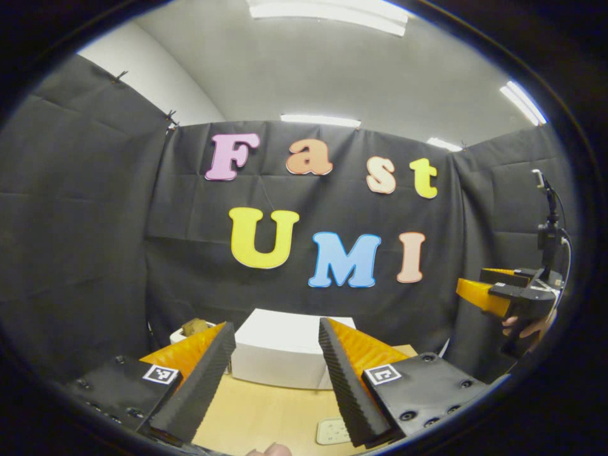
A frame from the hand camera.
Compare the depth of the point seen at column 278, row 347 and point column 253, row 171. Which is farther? Point column 253, row 171
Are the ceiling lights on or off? The ceiling lights are on.
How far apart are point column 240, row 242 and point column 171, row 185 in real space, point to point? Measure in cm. About 58.7 centimeters
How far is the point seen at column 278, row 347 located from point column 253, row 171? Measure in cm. About 98.9 centimeters
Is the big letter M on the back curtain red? No, the letter M is blue.
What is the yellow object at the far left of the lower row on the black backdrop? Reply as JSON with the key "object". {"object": "letter U"}
